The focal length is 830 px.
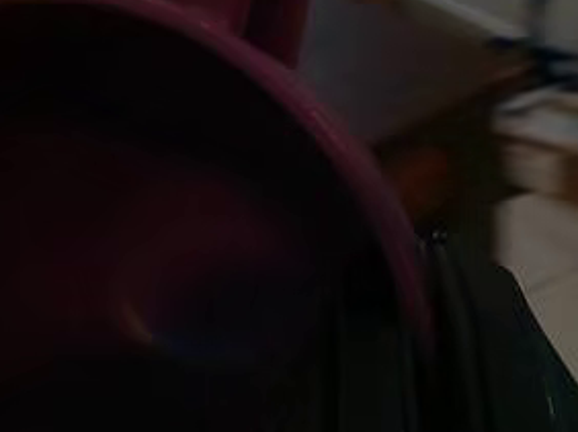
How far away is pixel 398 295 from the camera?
0.272 feet

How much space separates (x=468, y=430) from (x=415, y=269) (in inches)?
0.67

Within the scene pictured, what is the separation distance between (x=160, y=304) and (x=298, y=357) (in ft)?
0.08

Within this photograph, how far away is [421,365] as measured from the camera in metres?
0.08

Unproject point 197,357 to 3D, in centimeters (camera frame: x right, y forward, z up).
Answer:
(-1.5, 14.4, -2.4)

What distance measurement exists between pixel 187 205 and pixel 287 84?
0.06 meters

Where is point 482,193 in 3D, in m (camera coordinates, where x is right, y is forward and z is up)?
(0.113, 0.483, 0.014)

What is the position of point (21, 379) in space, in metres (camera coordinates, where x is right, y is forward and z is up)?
(-0.043, 0.136, -0.026)

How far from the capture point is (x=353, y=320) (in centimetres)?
8.3

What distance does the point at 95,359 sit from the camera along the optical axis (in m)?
0.14

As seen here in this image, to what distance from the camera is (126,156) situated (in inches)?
5.05

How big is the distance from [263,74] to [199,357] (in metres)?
0.07

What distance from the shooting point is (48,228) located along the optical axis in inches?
5.18

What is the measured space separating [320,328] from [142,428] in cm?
6.9

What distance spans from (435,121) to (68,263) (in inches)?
12.84

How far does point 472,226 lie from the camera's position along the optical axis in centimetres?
49.1

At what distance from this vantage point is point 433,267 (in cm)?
8.8

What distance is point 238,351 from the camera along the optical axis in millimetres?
142
